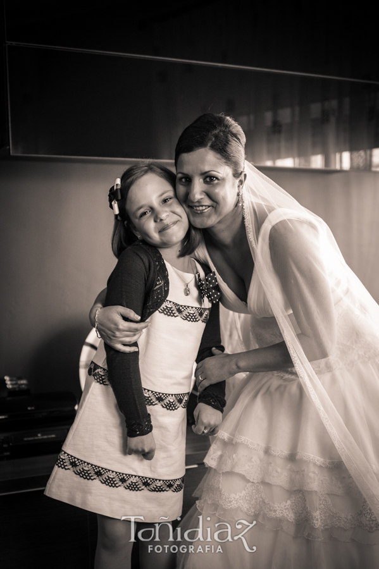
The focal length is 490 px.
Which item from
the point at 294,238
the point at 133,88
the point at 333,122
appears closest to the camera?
the point at 294,238

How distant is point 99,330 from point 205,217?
0.37 meters

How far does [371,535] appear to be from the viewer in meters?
1.09

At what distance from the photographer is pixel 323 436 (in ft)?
3.83

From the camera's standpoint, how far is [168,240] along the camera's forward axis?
1.19 meters

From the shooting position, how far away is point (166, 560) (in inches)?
49.3

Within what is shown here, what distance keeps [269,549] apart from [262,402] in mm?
339

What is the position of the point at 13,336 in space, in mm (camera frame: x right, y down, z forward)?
(-851, 253, 2367)

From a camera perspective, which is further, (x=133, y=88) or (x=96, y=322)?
(x=133, y=88)

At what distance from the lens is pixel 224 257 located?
1355mm

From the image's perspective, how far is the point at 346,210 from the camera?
292cm

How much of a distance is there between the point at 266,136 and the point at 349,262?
1.11 m

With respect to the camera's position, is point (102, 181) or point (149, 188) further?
point (102, 181)

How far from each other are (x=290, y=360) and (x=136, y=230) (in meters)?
0.50

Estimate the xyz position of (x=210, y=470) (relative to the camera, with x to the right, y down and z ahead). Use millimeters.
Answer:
(55, 488, 1280)

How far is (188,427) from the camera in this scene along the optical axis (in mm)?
2375

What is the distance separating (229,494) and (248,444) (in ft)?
0.41

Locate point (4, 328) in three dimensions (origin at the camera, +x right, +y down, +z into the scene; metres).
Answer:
(-0.89, 0.21, 2.35)

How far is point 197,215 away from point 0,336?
1.53 metres

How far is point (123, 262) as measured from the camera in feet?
3.79

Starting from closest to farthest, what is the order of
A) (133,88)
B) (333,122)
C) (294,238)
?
(294,238), (133,88), (333,122)

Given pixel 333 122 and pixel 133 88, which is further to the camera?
pixel 333 122

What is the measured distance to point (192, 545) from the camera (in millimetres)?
1231
